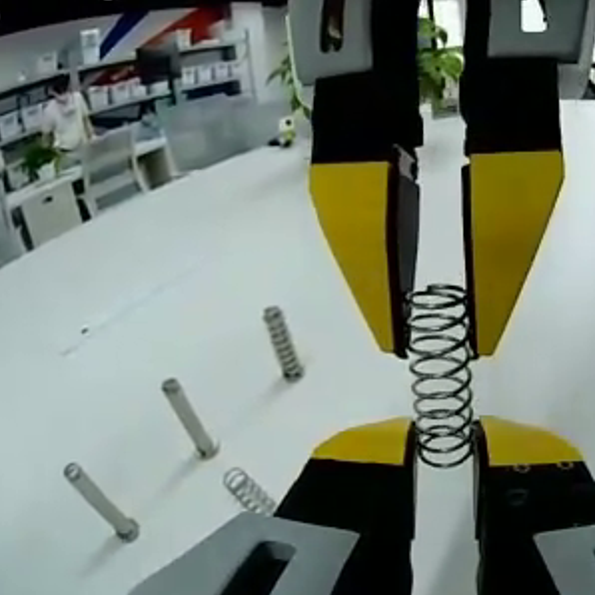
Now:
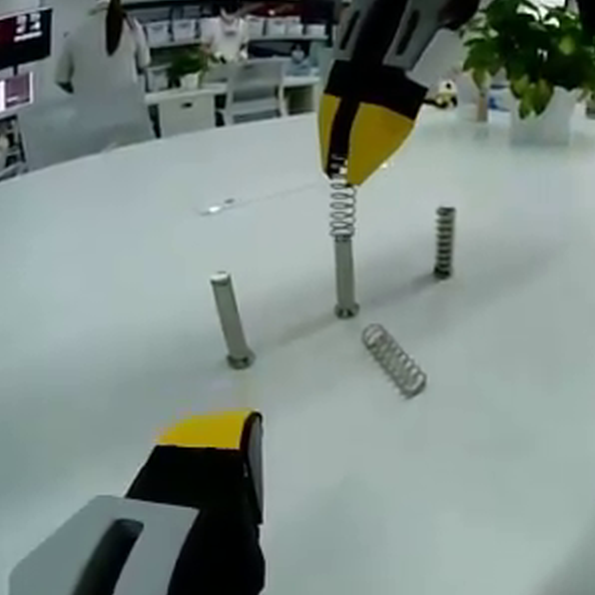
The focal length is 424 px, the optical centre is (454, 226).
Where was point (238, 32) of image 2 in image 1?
[77, 110]
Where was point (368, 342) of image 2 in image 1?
[231, 486]
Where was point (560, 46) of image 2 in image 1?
hidden
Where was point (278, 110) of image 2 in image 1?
[137, 184]
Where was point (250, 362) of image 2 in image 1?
[136, 532]
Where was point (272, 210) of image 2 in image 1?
[124, 332]
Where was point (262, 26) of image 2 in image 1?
[107, 96]
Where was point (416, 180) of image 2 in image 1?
[259, 253]
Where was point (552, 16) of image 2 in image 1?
hidden
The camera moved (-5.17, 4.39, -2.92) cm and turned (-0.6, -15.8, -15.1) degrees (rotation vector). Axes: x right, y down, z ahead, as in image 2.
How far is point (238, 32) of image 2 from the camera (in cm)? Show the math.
Same point in image 1: (77, 110)
Lens distortion: too large to triangulate
Estimated depth ~ 358.2 cm
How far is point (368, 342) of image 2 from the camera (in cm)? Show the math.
Same point in image 1: (231, 486)
Lens distortion: too large to triangulate
Estimated depth ~ 24.4 cm
